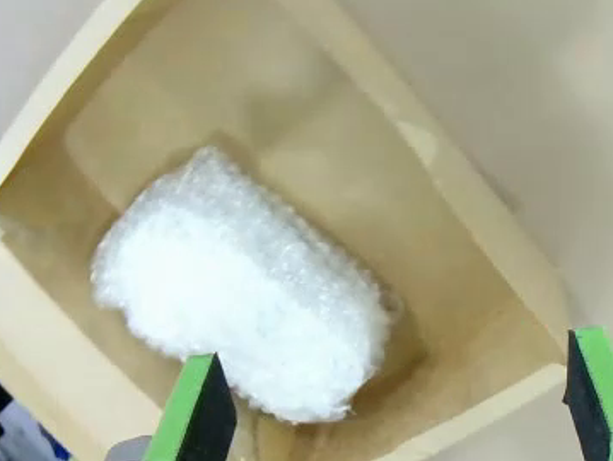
1. From where the camera is, is the point at (600, 108) the more distant one compared to the point at (188, 116)?
Nope
2. From where the camera is, is the point at (449, 0) the more distant one compared to the box at pixel (233, 98)?
Nope
3. From where the camera is, is the point at (65, 250) the more distant one compared to the point at (598, 412)?
Yep
4. What is the distance between the camera and the point at (96, 378)? Tell me briefly.
Looks like 31.9 centimetres.
5. depth from camera for the point at (180, 308)
Tell me briefly.
The depth is 29.3 centimetres.
